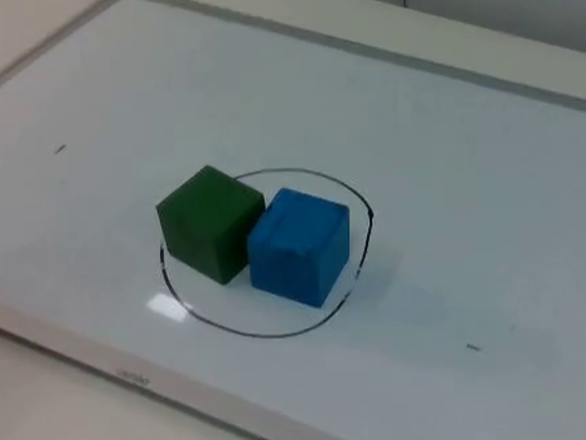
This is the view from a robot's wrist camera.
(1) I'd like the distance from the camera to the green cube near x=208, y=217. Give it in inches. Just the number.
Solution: 20.1
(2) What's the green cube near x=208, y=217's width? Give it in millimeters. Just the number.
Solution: 58
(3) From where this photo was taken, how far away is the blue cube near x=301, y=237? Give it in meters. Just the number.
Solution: 0.495
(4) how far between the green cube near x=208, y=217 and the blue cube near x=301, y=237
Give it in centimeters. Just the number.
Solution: 6.2
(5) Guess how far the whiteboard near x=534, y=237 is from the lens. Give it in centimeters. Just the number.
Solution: 57.3
